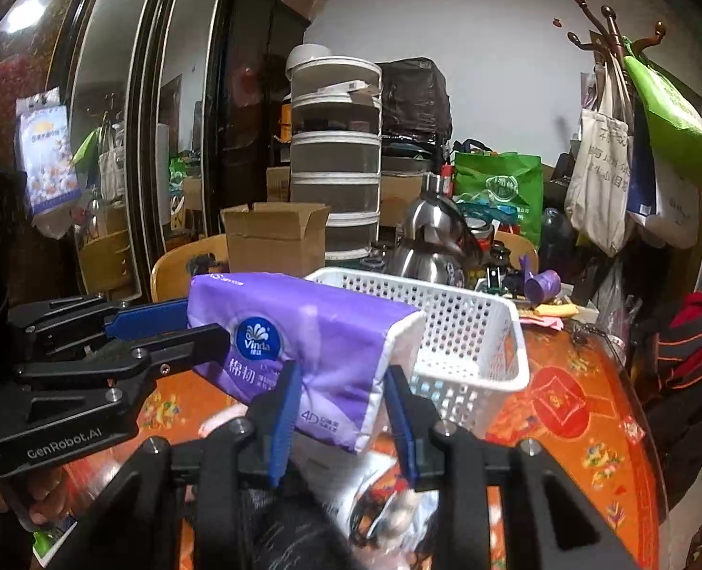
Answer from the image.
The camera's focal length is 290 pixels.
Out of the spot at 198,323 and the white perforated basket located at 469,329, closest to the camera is the spot at 198,323.
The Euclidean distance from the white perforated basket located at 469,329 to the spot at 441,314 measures 1.9 in.
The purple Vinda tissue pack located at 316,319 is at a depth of 4.7 in.
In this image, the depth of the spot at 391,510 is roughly 7.0 in.
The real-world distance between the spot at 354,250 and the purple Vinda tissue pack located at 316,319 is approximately 25.3 in.
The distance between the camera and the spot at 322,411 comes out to 4.5 in.
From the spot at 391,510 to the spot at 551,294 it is 24.4 in.
